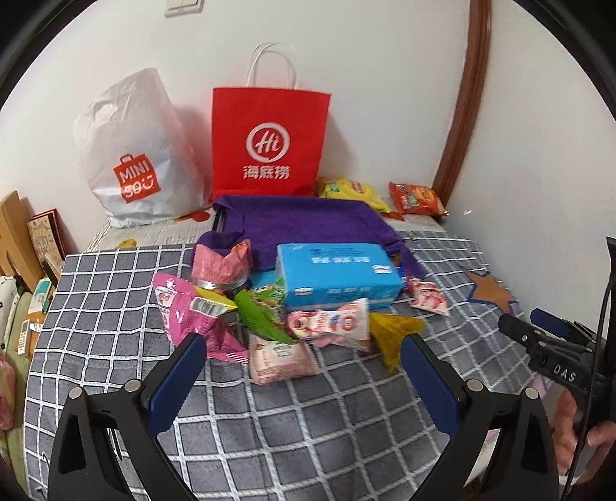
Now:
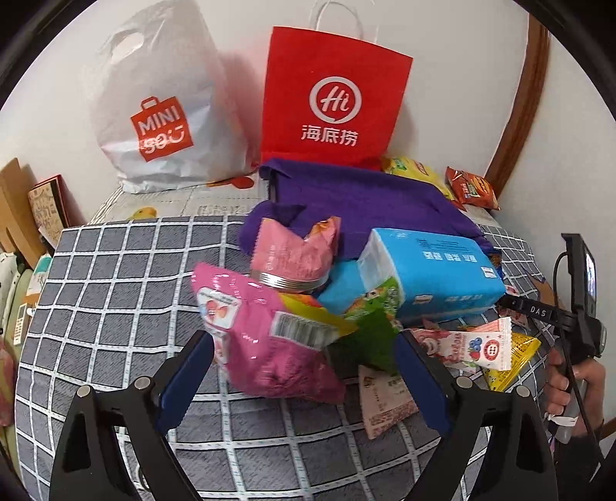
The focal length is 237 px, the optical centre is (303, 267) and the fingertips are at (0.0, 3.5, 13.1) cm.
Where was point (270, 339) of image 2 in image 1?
[189, 311]
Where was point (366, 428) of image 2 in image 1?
[254, 376]
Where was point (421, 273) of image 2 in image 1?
[305, 273]
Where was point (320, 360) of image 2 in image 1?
[225, 329]
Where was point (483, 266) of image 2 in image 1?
[377, 264]
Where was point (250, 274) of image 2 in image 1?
[190, 280]
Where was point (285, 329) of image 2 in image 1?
[198, 306]
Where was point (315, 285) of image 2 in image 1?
[233, 286]
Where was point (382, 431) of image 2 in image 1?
[267, 381]
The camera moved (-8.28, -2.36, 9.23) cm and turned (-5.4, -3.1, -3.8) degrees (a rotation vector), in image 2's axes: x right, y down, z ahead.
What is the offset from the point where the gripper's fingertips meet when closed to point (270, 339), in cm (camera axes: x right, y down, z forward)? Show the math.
Match in image 1: (189, 311)
Lens distortion: too large to triangulate
Depth ≈ 12.5 cm
Right of the camera = (x - centre x) * depth / focal length = (270 - 303) * 12.5 / 237 = -1.7 cm
Down from the camera = (y - centre y) * depth / focal length = (339 - 267) * 12.5 / 237 = 3.8 cm
From the fingertips = (right, down, depth) - fingertips = (-1.7, 3.8, 12.5) - (0.0, 3.5, 13.1) = (-1.7, 0.3, -0.6) cm
Would closing now pinch that exact spot? yes
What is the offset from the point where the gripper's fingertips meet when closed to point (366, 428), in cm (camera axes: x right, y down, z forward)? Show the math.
Match in image 1: (254, 376)
Lens distortion: too large to triangulate
Depth ≈ 12.5 cm
Right of the camera ≈ 4.1 cm
Down from the camera ≈ 10.5 cm
From the fingertips = (right, down, depth) - fingertips = (4.1, 10.5, 12.5) - (0.0, 3.5, 13.1) = (4.1, 7.0, -0.6) cm
Would closing now pinch that exact spot? no
